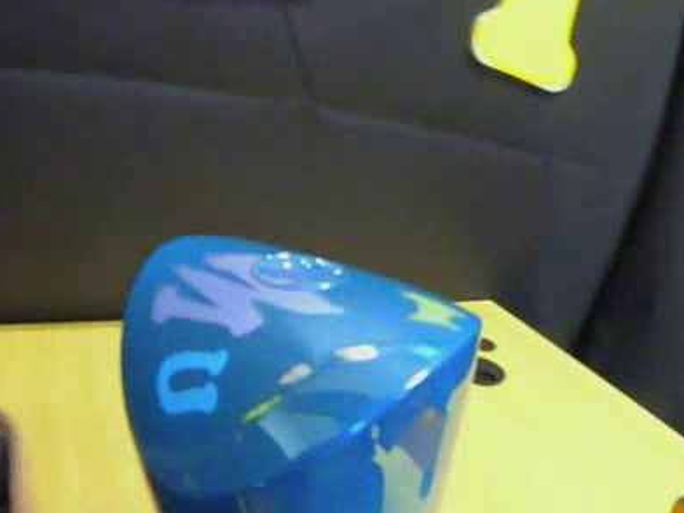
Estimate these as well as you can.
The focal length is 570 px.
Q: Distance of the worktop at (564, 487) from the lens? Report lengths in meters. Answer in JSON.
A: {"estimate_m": 0.354}
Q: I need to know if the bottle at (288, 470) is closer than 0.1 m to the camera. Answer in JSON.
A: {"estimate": true}
